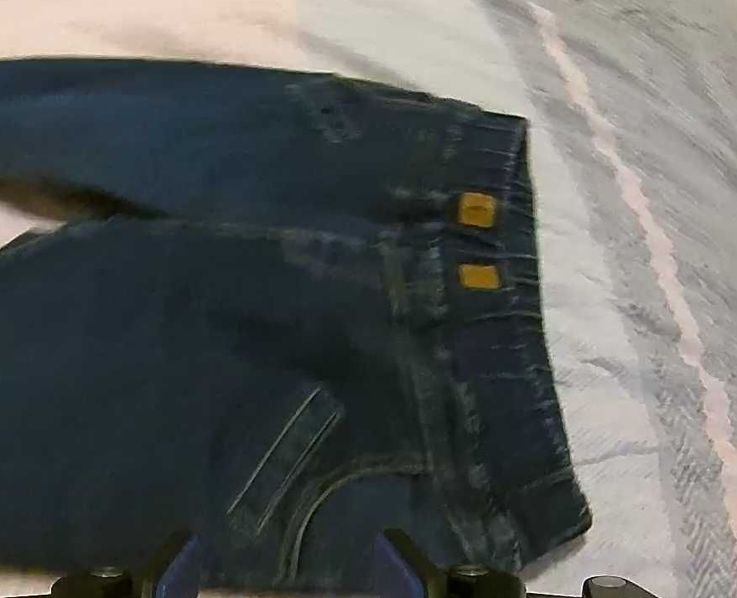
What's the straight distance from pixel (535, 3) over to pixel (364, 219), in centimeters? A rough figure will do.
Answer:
About 42 cm
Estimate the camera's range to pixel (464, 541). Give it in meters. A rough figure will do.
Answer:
About 0.34 m
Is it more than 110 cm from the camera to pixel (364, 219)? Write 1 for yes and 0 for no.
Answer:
0
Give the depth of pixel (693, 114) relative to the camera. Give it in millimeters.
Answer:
About 595 mm
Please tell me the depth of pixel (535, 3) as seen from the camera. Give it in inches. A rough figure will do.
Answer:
About 27 in
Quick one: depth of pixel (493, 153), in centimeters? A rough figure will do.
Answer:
About 51 cm
